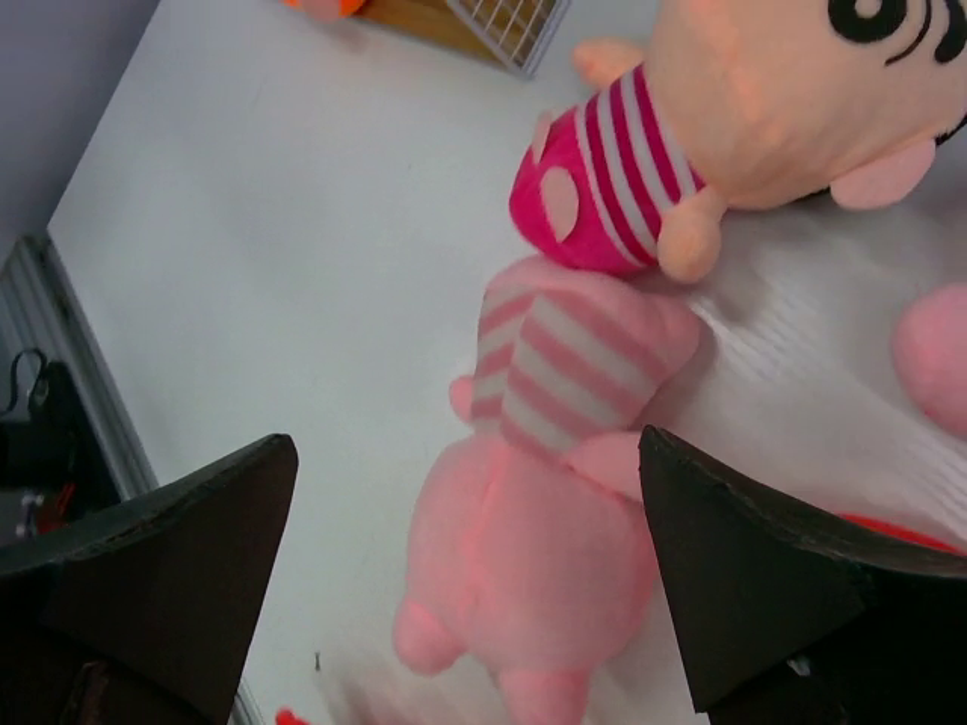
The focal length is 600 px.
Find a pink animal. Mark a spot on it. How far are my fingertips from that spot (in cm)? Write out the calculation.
Where the fingertips would meet: pixel (465, 444), depth ≈ 14.9 cm
Pink animal: pixel (532, 573), depth ≈ 23.4 cm
Forward = object depth - fingertip depth = 23.4 - 14.9 = 8.5 cm
Right of the fingertips ≈ 2.3 cm
Down from the fingertips ≈ 6.2 cm
Straight-line distance = sqrt(forward^2 + right^2 + down^2) = sqrt(8.5^2 + 2.3^2 + 6.2^2) = 10.8 cm
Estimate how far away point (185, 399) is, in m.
0.485
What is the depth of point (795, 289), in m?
0.255
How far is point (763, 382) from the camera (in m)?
0.259
